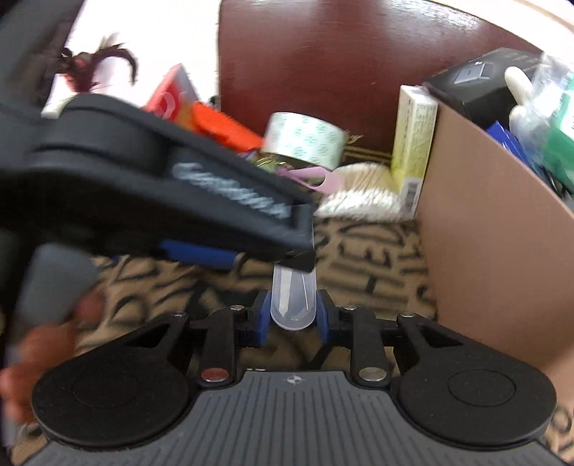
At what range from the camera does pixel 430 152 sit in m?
0.201

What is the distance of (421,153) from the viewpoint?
20.5 centimetres

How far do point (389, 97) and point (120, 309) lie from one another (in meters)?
0.358

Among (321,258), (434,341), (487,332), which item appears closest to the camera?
(434,341)

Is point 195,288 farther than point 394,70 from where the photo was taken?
No

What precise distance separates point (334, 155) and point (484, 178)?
0.178 m

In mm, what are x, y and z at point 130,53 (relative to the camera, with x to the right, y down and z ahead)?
(-272, -296, 307)

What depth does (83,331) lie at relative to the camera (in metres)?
0.133

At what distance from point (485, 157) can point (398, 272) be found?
4.25 inches

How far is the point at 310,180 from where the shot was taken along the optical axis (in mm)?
268

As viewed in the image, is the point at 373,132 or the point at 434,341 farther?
the point at 373,132

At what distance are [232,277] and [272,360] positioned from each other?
6.7cm

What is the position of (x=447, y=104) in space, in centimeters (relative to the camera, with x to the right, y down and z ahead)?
(11.2, -9.4, 15.6)

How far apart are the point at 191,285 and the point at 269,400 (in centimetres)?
14.0

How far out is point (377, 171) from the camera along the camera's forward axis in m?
0.265

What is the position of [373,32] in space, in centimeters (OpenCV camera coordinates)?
(9.5, -24.1, 24.5)

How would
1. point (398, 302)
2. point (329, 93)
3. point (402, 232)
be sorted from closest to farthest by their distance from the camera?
point (398, 302) → point (402, 232) → point (329, 93)

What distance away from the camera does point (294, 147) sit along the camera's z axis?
0.867 ft

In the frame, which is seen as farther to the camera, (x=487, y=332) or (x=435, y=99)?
(x=435, y=99)

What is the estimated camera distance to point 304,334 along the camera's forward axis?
150mm

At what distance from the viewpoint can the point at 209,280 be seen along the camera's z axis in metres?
0.178

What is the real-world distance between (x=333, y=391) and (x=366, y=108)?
33.3 cm

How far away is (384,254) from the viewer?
208mm
